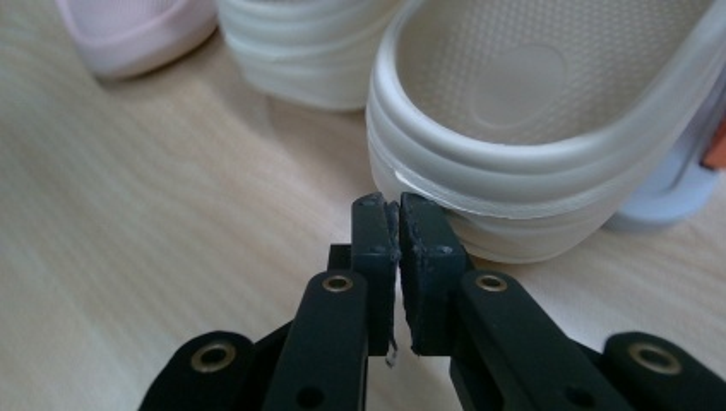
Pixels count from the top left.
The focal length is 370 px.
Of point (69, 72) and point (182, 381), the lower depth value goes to point (182, 381).
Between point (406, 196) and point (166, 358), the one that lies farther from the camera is point (166, 358).
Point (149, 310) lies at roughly 15.0 centimeters from the camera.
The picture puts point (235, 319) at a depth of 14.3 centimeters.
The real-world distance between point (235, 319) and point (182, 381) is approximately 9.6 centimeters.
